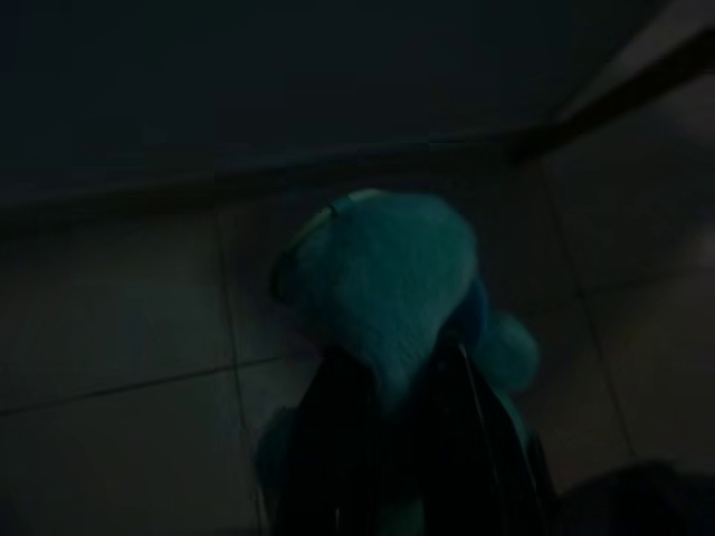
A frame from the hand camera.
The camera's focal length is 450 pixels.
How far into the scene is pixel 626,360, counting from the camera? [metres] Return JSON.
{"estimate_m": 0.783}

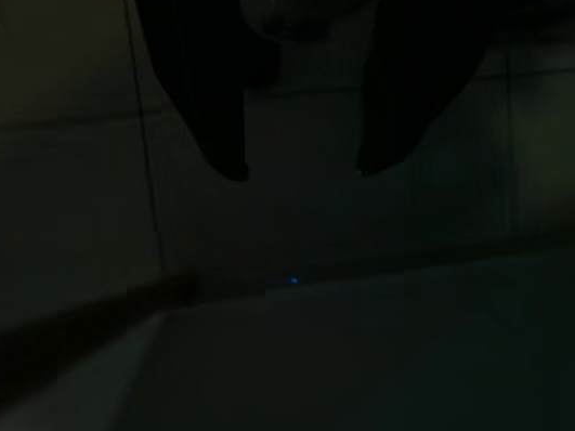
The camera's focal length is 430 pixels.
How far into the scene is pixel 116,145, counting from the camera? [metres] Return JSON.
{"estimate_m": 0.640}

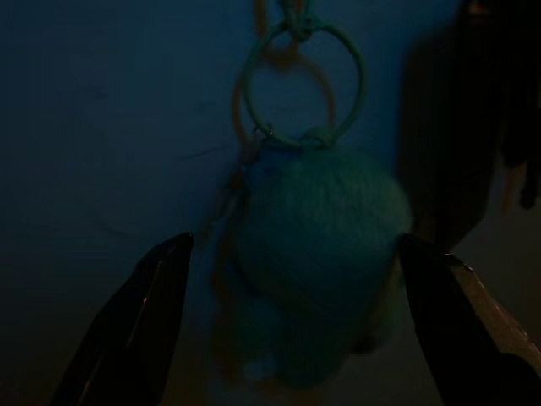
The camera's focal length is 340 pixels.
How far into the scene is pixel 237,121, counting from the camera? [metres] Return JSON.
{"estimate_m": 0.119}

